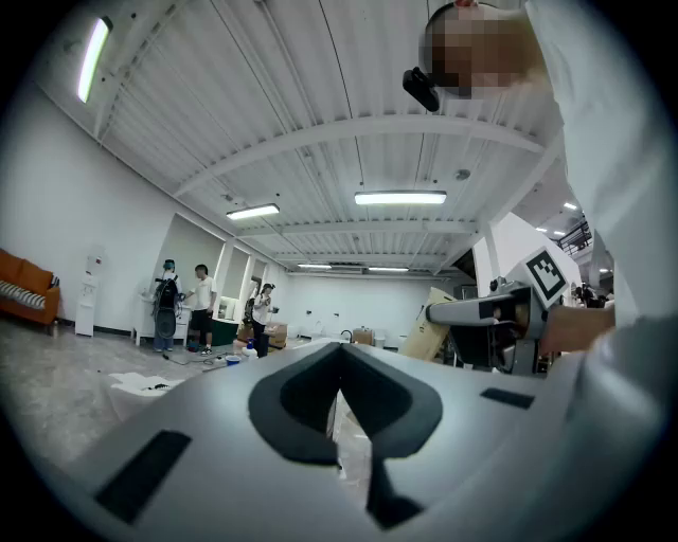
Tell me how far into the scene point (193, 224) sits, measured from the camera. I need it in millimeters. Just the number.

2752

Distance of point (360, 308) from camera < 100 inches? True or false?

false

